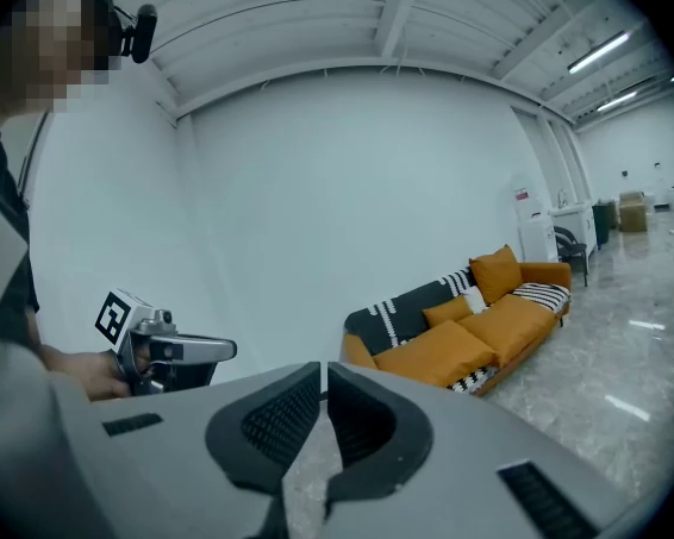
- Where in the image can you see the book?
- I don't see a book.
